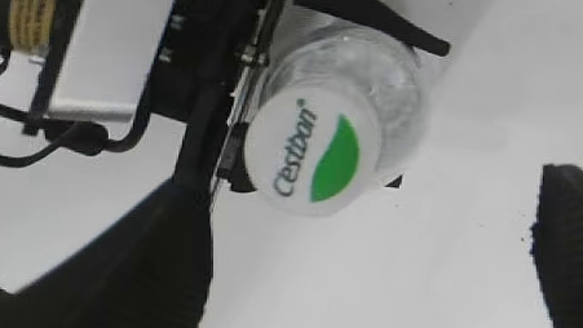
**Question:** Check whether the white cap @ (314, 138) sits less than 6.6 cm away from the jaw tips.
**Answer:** Yes.

